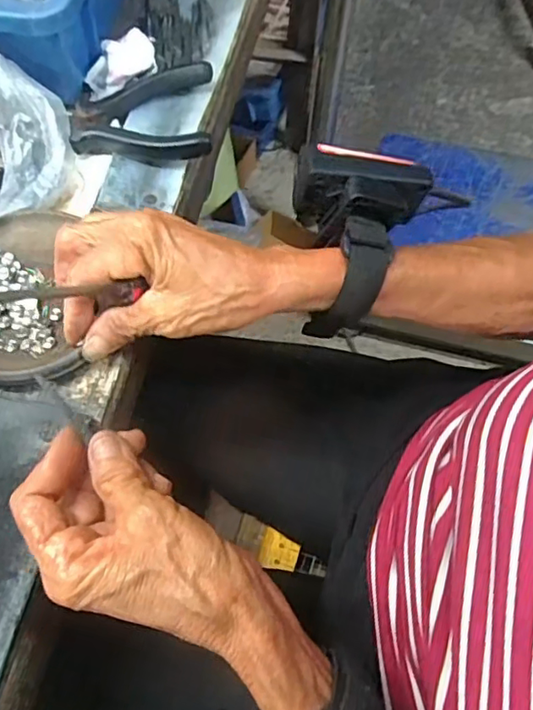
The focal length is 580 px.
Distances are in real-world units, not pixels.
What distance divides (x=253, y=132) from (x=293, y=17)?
224 mm

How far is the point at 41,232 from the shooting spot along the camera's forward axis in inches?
14.00

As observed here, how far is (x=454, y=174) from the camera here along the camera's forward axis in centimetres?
111.6

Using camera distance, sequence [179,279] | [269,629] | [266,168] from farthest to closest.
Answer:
1. [266,168]
2. [179,279]
3. [269,629]

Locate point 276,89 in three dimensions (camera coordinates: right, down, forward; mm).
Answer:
(12, -512, 1201)

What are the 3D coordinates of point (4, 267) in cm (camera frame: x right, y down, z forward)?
(-15.8, -5.1, 34.2)

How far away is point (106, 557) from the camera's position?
0.695 ft

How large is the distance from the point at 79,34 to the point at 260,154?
88.4cm

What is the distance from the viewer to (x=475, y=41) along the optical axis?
1.487m

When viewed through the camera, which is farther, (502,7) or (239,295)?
(502,7)

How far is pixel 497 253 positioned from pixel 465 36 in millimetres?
1392

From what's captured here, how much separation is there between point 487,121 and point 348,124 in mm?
303

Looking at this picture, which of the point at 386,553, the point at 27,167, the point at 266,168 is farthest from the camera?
the point at 266,168

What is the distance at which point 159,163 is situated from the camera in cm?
38.6

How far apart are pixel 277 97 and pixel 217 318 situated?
3.419 feet

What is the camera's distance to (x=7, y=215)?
35.2 cm

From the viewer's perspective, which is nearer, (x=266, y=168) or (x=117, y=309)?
(x=117, y=309)

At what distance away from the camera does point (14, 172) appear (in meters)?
0.372

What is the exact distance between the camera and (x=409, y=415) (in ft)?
1.345

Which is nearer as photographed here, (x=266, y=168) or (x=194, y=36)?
(x=194, y=36)

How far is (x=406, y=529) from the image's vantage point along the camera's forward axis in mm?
312

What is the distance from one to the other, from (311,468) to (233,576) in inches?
8.24

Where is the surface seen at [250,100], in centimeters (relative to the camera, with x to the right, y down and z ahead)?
(-3.7, -49.0, 119.3)
